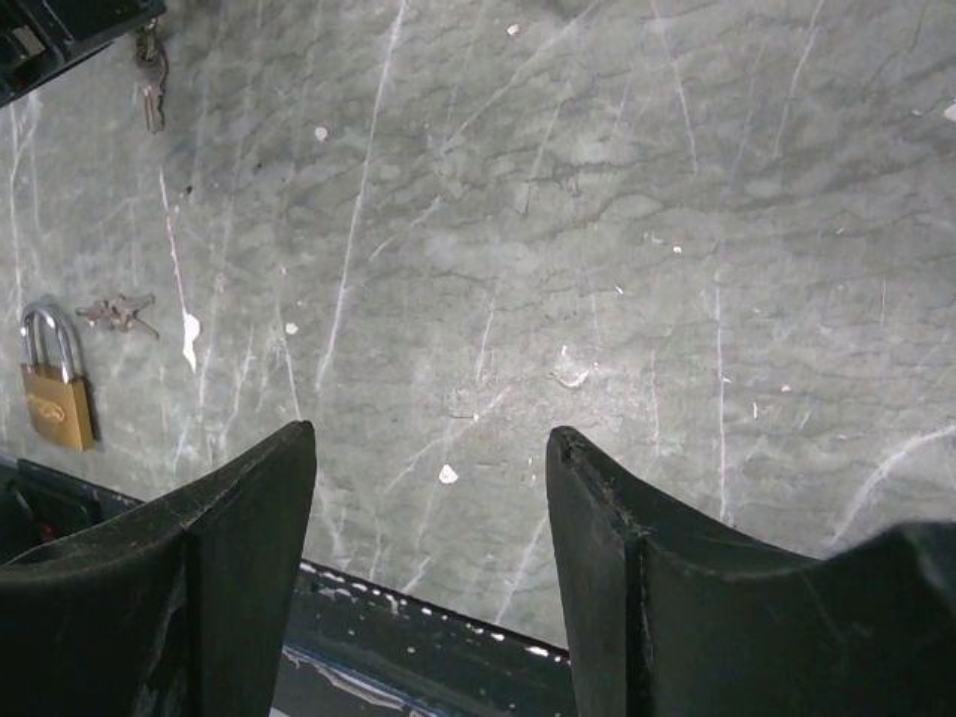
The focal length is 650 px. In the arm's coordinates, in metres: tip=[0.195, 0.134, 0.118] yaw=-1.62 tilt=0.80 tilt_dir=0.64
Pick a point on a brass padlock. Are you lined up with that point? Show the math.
Brass padlock: pixel (56, 389)
Spot straight below the gripper: (606, 336)
Gap right in the picture ≈ -0.377 m
Gap up in the picture ≈ -0.084 m
Picture right, in the arm's axes = (cos(yaw), sin(yaw)) = (cos(-1.62), sin(-1.62)) = (-0.049, -0.999)
Picture up, in the arm's axes = (-sin(yaw), cos(yaw)) = (0.999, -0.049)
Move = gap right × picture right + gap up × picture up = -0.377 × (-0.049, -0.999) + (-0.084) × (0.999, -0.049) = (-0.065, 0.381) m
Goal = tip + move = (0.195, 0.134) + (-0.065, 0.381) = (0.130, 0.515) m
Distance to move = √((-0.065)² + 0.381²) = 0.387 m
Lined up (within 0.02 m)? 0.387 ≥ 0.02, so no
